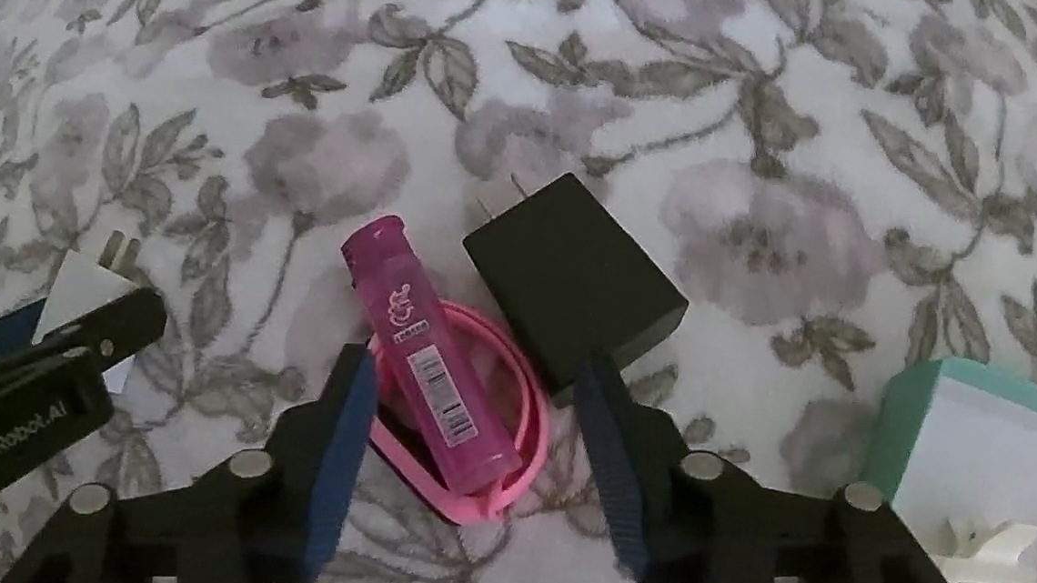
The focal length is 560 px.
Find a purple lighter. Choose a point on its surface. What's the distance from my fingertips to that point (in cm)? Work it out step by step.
Where the fingertips would meet: at (474, 365), depth ≈ 12.9 cm
Purple lighter: at (471, 451), depth ≈ 12.9 cm
Ahead = object depth - fingertip depth = 12.9 - 12.9 = 0.0 cm
Right of the fingertips ≈ -0.1 cm
Down from the fingertips ≈ 2.3 cm
Straight-line distance = √(ahead² + right² + down²) = √(0.0² + (-0.1)² + 2.3²) = 2.3 cm
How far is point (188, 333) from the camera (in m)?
0.184
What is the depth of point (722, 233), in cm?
16.7
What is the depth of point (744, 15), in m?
0.198
